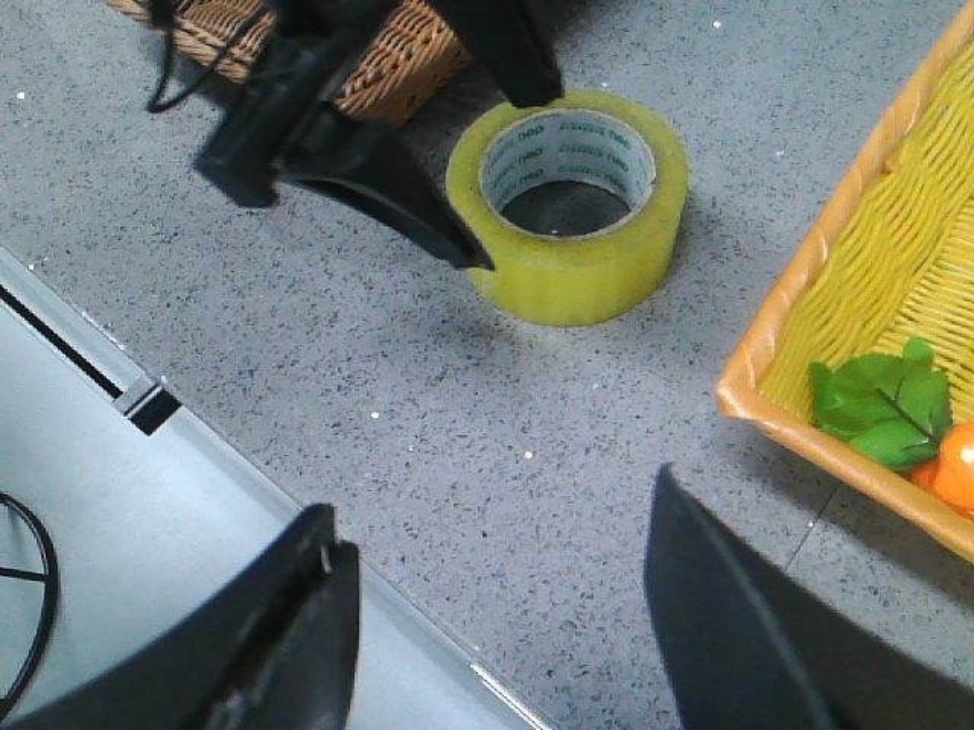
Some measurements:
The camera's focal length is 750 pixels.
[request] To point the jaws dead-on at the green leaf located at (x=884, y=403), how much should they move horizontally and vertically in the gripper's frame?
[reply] right by 14.3 centimeters / down by 4.5 centimeters
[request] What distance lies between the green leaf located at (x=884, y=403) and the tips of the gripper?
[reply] 21.5 centimeters
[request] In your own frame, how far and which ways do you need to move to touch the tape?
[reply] right by 5.1 centimeters / up by 3.7 centimeters / forward by 29.2 centimeters
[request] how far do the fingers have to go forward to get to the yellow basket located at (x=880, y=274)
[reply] 21.7 centimeters
